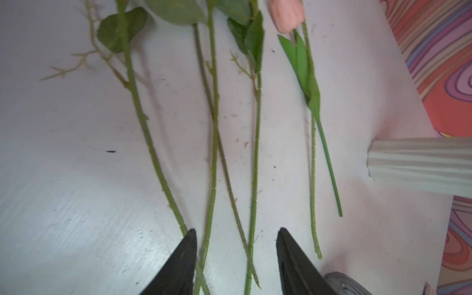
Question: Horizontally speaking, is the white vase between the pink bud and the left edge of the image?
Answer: no

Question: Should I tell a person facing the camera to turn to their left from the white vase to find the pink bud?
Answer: no

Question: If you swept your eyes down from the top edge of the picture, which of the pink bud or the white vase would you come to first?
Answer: the pink bud

